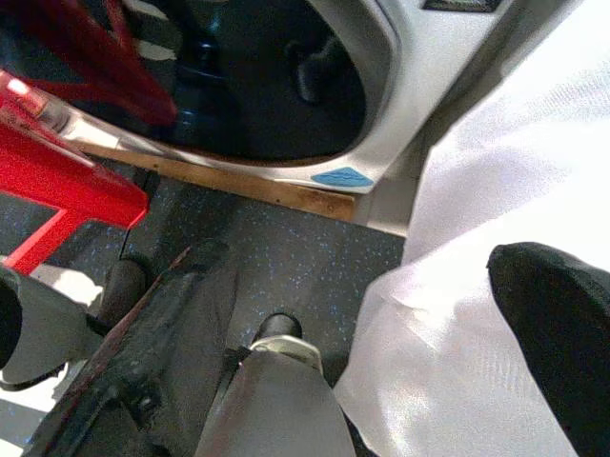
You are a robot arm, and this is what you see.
depth from camera for pixel column 282, row 299
[a] 3.4 in
[b] 6.6 in
[c] 24.3 in
[d] 12.6 in
Answer: c
how far away is pixel column 24, row 278 from the camera in this shot
[a] 13.7 in
[b] 8.8 in
Answer: a
From where the camera stands, is pixel column 521, row 268 or pixel column 63, row 174 closer?
[a] pixel column 521, row 268
[b] pixel column 63, row 174
Answer: a
Which is further into the scene, pixel column 305, row 307 or pixel column 174, row 286?
[a] pixel column 174, row 286
[b] pixel column 305, row 307
Answer: b
